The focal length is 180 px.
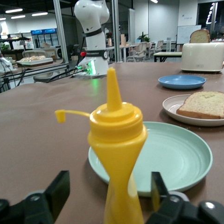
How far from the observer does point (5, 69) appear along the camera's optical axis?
1.509 meters

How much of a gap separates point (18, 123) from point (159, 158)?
0.389 meters

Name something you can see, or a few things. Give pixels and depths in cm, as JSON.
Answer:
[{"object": "yellow squeeze bottle", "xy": [117, 140], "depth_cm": 11.7}]

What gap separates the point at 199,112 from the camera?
1.426 feet

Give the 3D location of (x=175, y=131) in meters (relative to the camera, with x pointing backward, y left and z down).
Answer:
(-0.360, -0.130, 0.040)

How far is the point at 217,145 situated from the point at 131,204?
0.266 metres

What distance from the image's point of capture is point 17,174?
30.1cm

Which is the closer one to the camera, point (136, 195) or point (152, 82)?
point (136, 195)

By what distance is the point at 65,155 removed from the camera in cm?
34.3

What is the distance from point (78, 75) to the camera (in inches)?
43.44

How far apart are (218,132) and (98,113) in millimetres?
350

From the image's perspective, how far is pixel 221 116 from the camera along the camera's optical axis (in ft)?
1.320

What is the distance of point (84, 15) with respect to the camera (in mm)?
944

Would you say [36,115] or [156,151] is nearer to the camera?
[156,151]

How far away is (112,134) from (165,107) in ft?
1.352

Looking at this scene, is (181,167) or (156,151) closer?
(181,167)

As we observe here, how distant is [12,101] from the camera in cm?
69.3

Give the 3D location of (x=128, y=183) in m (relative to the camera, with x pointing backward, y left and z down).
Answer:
(-0.137, -0.013, 0.055)
